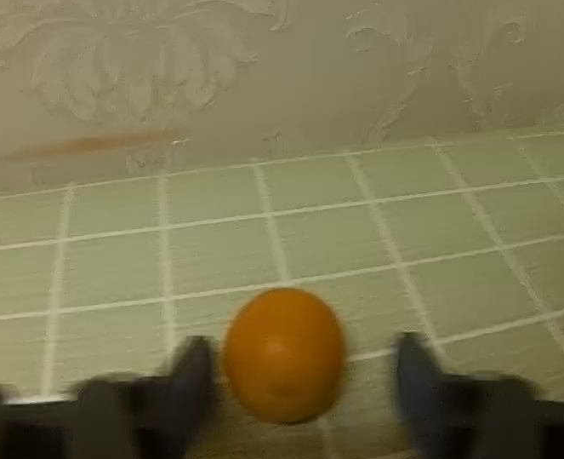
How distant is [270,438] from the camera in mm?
158

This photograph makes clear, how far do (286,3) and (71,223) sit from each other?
124 millimetres

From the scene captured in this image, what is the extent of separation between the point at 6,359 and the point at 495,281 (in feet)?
0.516

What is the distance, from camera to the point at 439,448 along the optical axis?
0.100 metres

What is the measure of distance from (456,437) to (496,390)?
0.033 ft

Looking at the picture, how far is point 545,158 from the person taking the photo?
25.9cm

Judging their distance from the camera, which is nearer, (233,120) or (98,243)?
(98,243)

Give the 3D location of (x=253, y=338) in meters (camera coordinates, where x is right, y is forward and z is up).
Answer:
(-0.007, 0.155, -0.027)

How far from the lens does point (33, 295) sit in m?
0.201

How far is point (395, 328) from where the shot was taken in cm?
18.7

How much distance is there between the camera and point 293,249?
217 mm

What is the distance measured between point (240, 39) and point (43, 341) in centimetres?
14.7

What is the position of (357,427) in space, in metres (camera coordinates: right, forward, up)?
(0.019, 0.159, -0.052)

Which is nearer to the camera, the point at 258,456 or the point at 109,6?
the point at 258,456

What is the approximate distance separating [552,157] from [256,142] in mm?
133

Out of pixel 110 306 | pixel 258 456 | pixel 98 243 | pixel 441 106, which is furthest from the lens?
pixel 441 106

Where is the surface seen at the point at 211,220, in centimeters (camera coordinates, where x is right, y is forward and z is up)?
(-2.6, 23.0, 0.3)

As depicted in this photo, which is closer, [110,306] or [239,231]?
[110,306]

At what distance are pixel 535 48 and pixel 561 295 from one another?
0.145 metres

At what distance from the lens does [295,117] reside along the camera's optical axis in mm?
285

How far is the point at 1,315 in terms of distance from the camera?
0.194 m

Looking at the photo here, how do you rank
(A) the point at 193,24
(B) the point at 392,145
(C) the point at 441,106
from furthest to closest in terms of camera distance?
(C) the point at 441,106 > (B) the point at 392,145 > (A) the point at 193,24

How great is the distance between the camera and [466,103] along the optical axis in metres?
0.294
